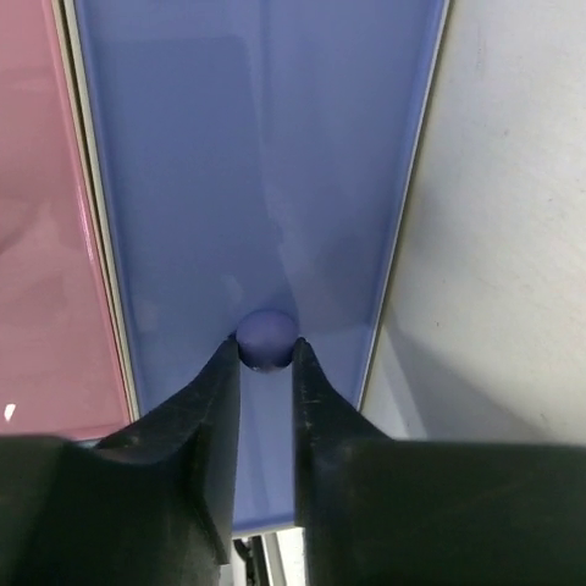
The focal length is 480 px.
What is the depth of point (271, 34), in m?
0.107
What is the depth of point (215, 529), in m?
0.079
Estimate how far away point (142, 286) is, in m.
0.138
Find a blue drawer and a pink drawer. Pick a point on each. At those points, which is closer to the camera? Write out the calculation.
Blue drawer: pixel (258, 122), depth ≈ 11.8 cm
Pink drawer: pixel (9, 353), depth ≈ 14.6 cm
Comparison: 11.8 < 14.6
Closer to the camera: blue drawer
